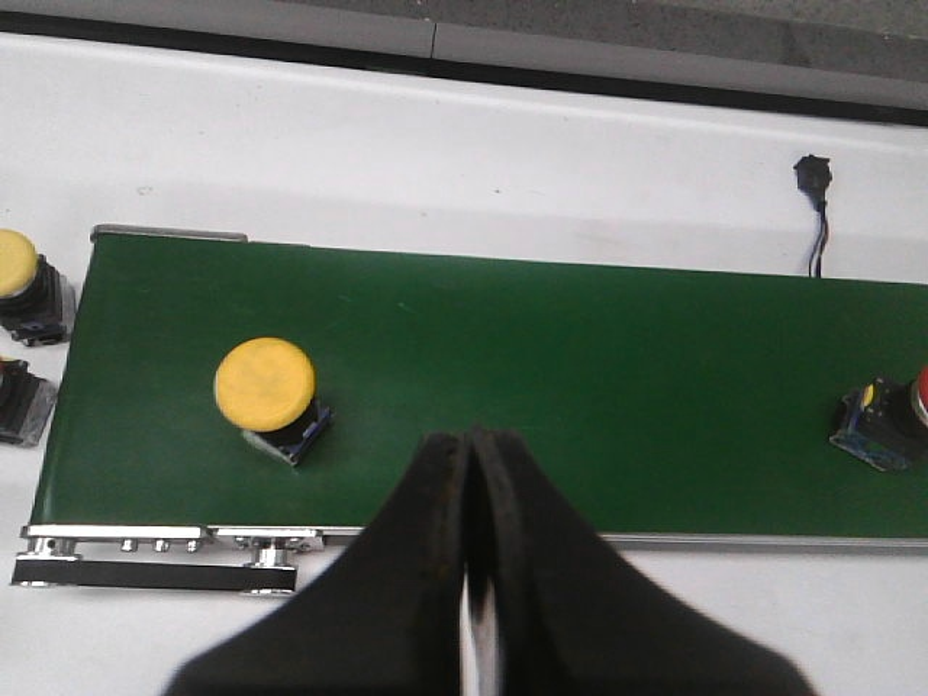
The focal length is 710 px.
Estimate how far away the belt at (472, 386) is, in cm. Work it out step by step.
Actual size ≈ 40.4 cm
Endpoints: (63, 380), (851, 392)
Apparent size = √((851 − 63)² + (392 − 380)²) = 788 px
Distance = focal length × actual size ÷ apparent size = 710 × 40.4 ÷ 788 = 36.4 cm
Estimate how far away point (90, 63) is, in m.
0.491
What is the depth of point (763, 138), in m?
0.540
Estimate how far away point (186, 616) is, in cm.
37.1
